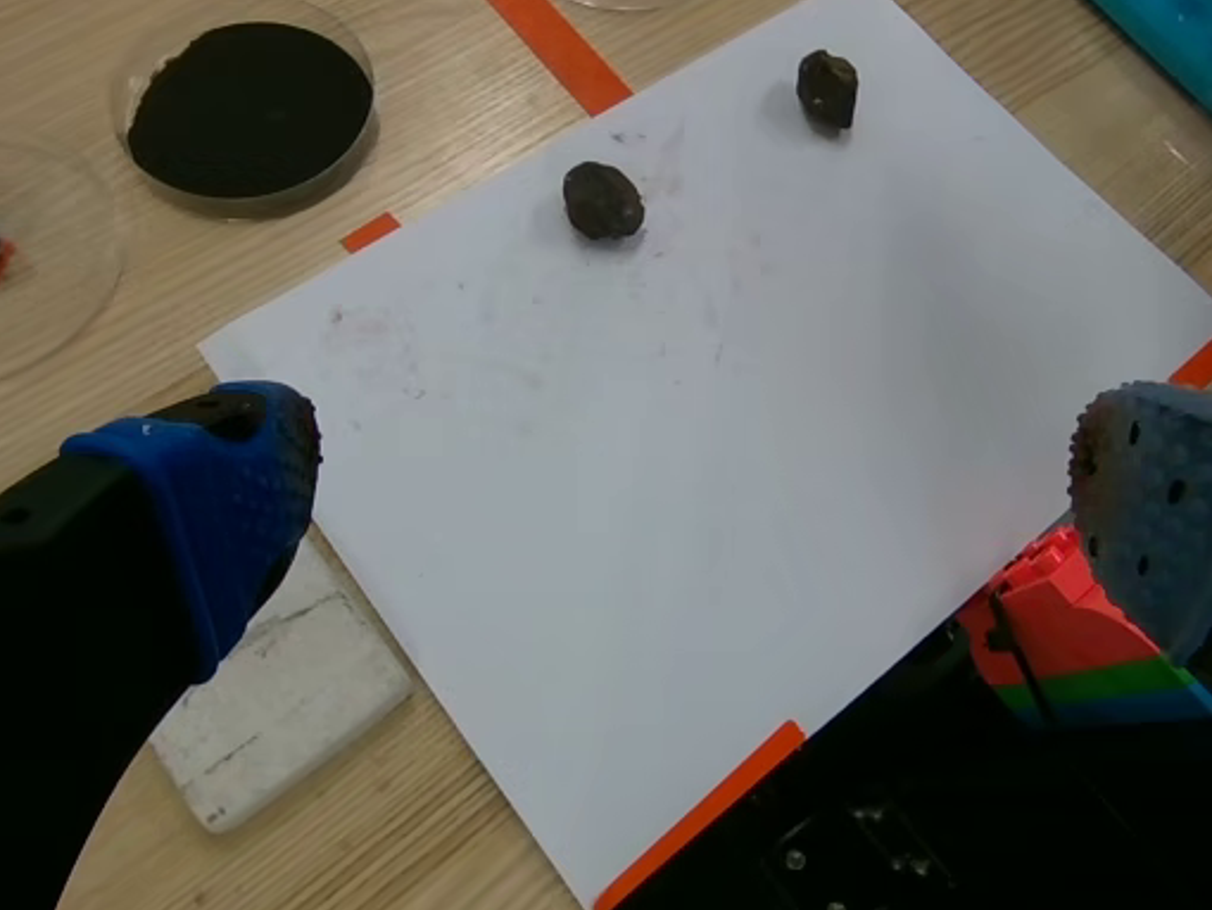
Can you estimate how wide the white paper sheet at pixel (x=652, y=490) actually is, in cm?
20.7 cm

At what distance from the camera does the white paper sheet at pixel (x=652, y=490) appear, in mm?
290 mm

